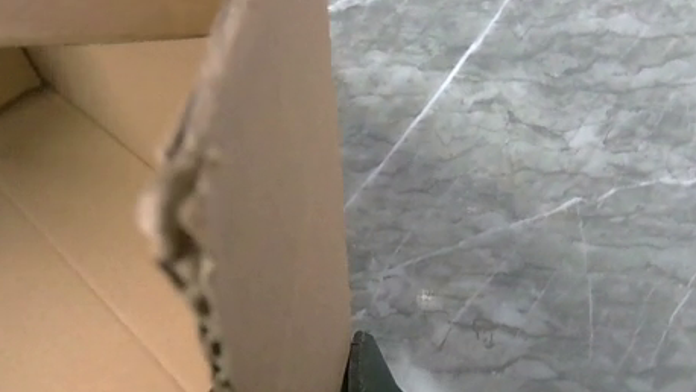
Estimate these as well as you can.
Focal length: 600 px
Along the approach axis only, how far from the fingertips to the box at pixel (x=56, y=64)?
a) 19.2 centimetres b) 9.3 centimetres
a
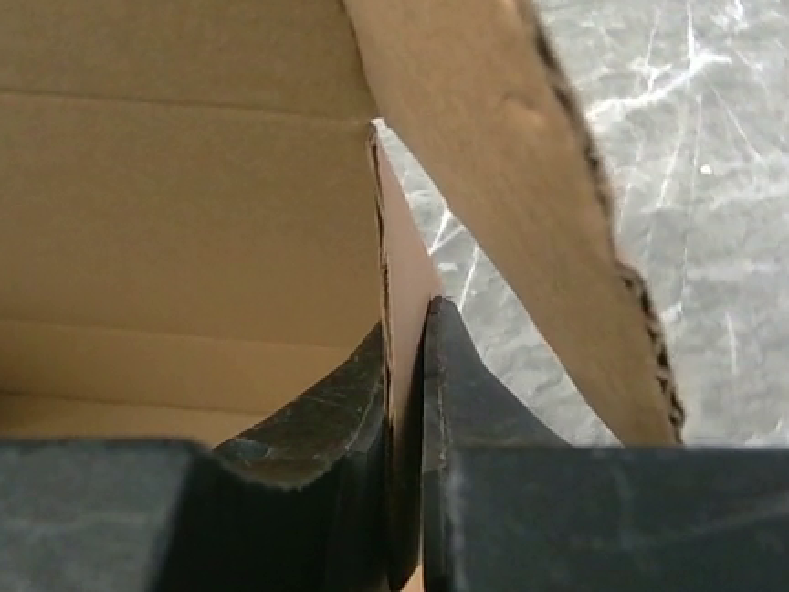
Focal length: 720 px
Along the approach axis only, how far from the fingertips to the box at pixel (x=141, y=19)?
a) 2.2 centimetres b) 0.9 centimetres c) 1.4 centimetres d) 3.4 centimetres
d
